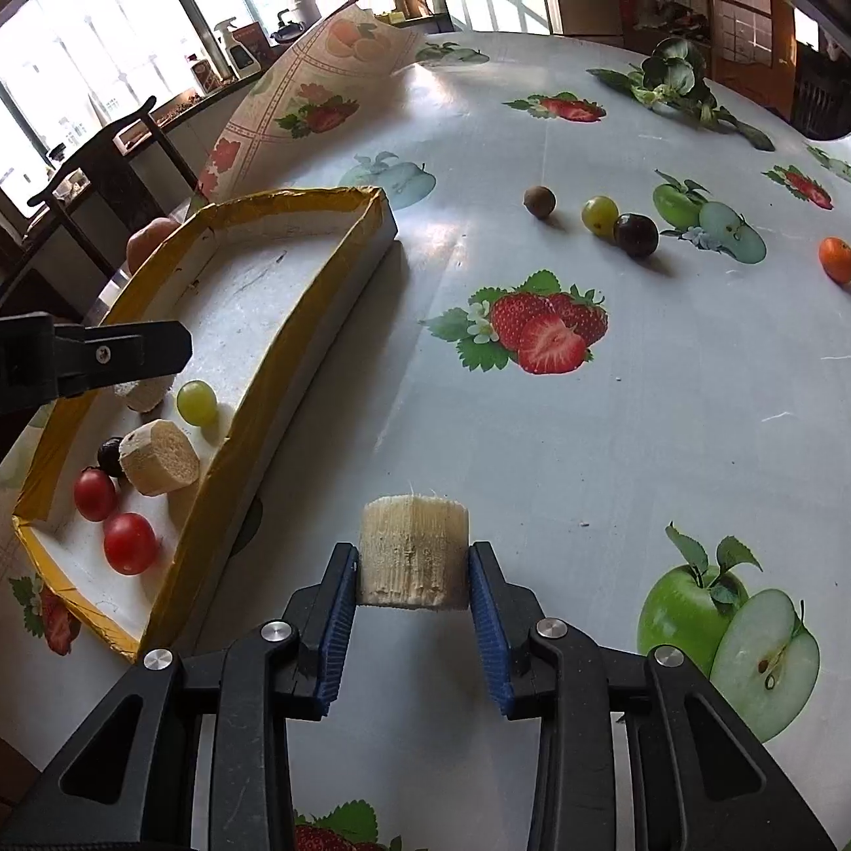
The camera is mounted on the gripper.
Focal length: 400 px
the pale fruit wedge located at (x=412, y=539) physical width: 0.031 m.
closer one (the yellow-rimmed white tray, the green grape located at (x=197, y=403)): The green grape.
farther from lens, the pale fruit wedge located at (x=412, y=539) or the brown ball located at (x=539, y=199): The brown ball.
